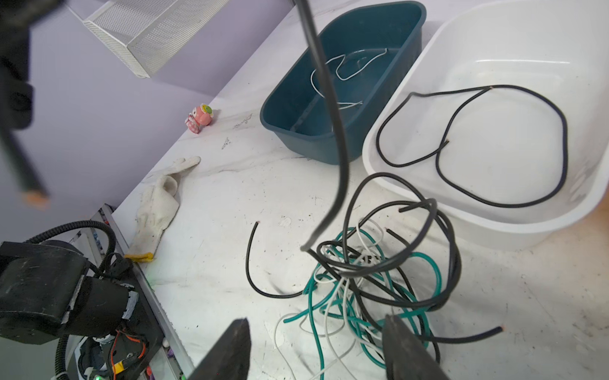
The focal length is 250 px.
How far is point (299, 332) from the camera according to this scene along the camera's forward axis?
0.24 m

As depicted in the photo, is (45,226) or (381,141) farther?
(45,226)

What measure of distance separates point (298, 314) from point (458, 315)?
14.2 cm

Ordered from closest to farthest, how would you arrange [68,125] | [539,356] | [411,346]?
1. [411,346]
2. [539,356]
3. [68,125]

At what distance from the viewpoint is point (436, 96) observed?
0.993 ft

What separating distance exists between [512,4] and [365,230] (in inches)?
10.61

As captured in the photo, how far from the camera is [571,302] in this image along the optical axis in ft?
0.55

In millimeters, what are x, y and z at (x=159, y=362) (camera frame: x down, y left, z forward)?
(188, 169, 299)

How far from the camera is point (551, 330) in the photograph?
167 mm

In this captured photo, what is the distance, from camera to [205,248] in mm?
359

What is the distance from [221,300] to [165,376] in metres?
0.09

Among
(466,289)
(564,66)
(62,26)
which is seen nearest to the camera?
(466,289)

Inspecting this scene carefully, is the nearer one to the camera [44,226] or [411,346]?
[411,346]

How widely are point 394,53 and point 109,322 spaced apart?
530mm

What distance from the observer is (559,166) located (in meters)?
0.21

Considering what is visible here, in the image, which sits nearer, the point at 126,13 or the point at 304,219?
the point at 304,219

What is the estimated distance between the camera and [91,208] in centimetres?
56.6

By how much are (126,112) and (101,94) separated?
51 mm

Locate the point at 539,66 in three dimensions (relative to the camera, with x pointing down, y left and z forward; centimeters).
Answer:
(-12.7, -25.8, 26.2)

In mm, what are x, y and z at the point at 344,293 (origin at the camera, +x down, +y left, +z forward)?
(87, -36, 226)

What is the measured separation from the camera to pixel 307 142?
28.5 cm

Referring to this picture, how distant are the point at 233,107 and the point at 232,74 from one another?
19.2 cm

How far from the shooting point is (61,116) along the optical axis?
1.588 feet
